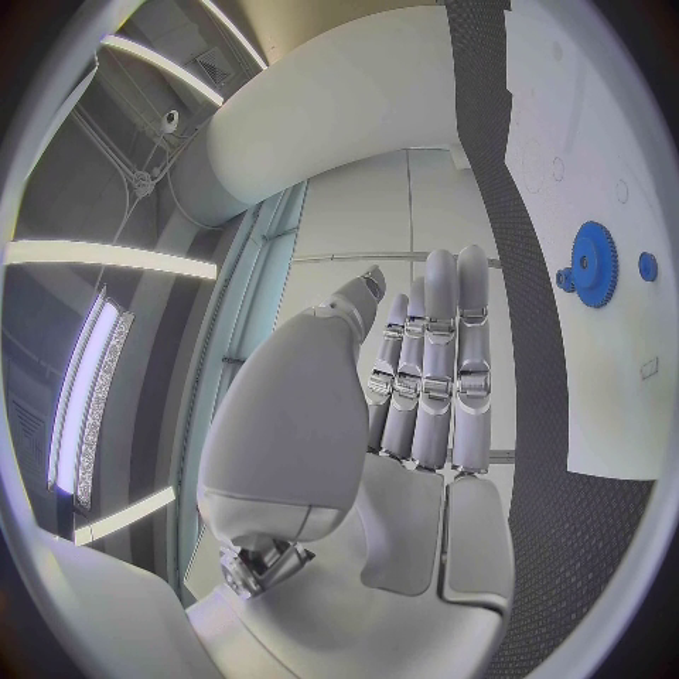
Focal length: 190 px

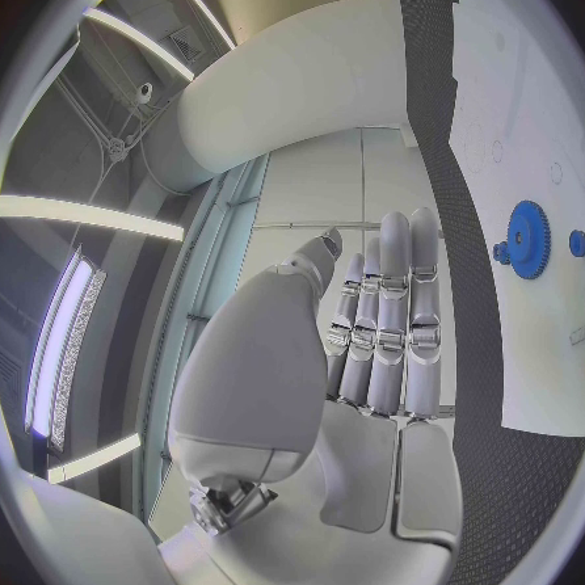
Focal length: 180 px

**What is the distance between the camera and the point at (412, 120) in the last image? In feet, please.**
1.1

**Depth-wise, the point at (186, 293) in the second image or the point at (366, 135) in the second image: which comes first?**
point at (366, 135) in the second image

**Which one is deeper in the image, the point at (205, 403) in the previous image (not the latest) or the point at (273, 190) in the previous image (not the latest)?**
point at (205, 403) in the previous image (not the latest)

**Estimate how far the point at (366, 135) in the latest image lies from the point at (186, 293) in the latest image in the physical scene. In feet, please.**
7.6

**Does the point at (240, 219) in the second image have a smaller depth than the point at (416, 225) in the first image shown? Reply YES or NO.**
NO

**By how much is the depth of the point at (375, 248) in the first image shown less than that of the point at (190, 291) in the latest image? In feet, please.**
2.2

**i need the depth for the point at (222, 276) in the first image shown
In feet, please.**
5.8

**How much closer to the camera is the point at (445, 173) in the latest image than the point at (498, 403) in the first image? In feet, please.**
2.0

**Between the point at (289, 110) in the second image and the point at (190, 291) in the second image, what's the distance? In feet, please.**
5.9

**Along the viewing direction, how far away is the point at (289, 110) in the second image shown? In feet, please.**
3.2

